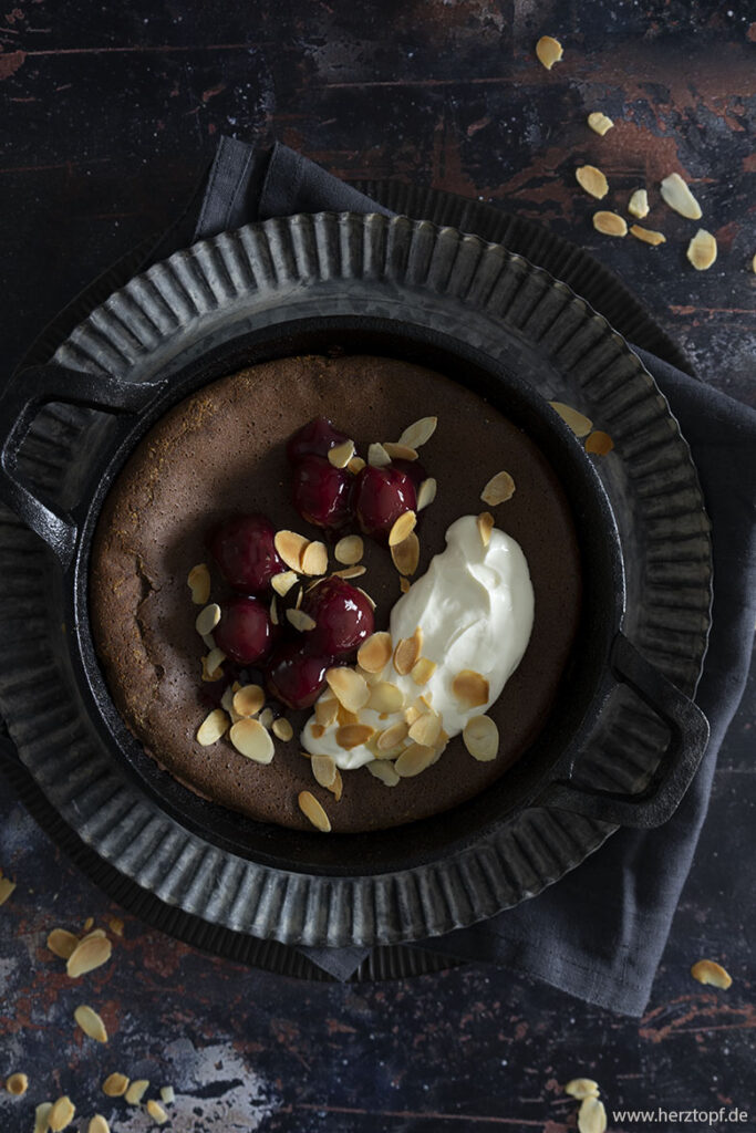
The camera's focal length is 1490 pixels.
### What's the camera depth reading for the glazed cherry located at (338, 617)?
43.5 cm

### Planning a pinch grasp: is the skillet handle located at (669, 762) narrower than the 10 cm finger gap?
Yes

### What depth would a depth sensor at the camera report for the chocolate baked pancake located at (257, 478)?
45.6 cm

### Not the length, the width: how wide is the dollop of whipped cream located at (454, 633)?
3.9 cm

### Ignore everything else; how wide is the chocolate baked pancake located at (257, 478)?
14.6 cm

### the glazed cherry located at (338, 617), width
2.3 cm

